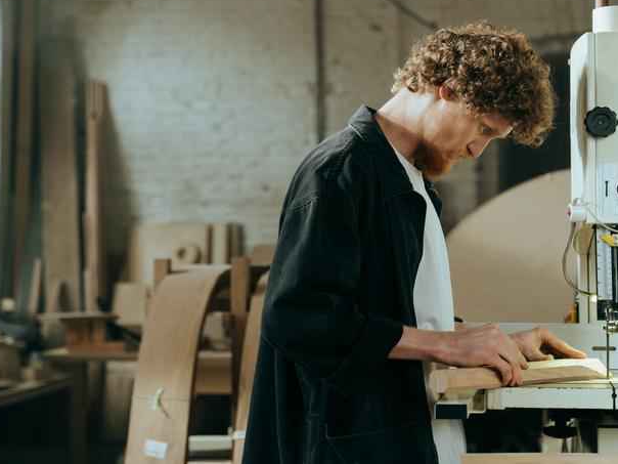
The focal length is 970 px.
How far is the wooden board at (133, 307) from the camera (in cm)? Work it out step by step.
Opposite edges: (131, 282), (131, 327)
Real size ≈ 26.2 cm
Size in the image = 327 − 282 = 45 px
Depth = focal length × real size ÷ size in the image = 970 × 26.2 ÷ 45 = 564.8 cm
